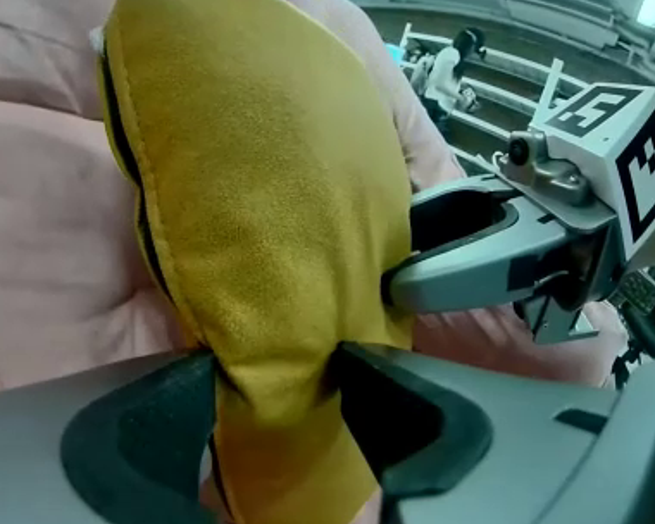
Identify whichever of the spot at pixel [373, 259] and the spot at pixel [486, 87] lies farther from the camera. spot at pixel [486, 87]
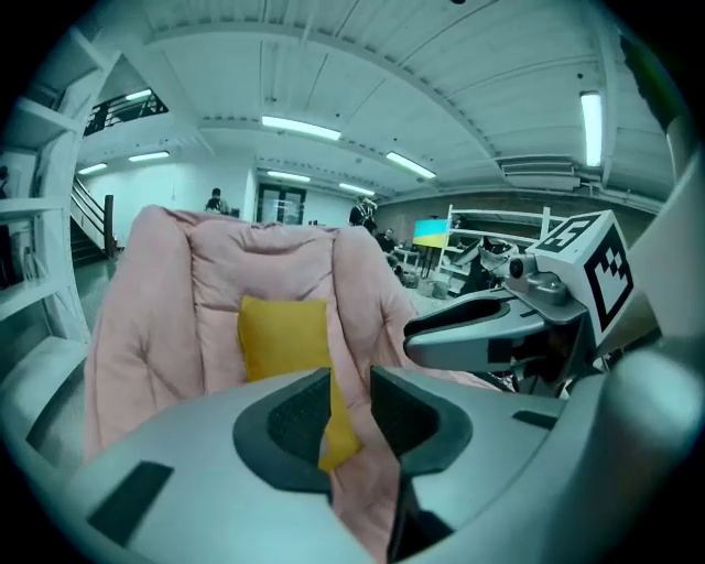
Identify whichever of the spot at pixel [228, 243] and the spot at pixel [311, 294] lies farther from the camera. spot at pixel [311, 294]
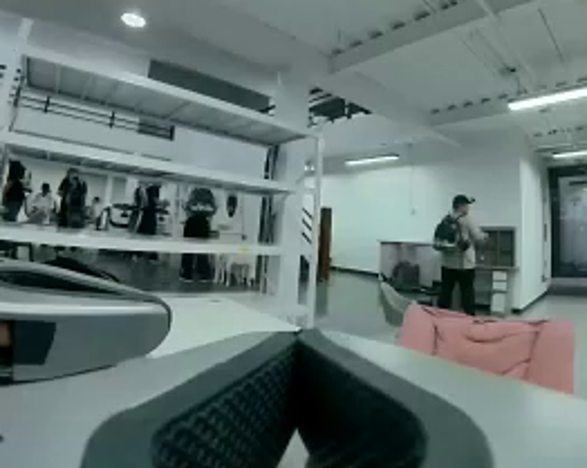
Identify whichever of the spot at pixel [104, 86] and the spot at pixel [451, 48] lies farther from the camera. spot at pixel [451, 48]
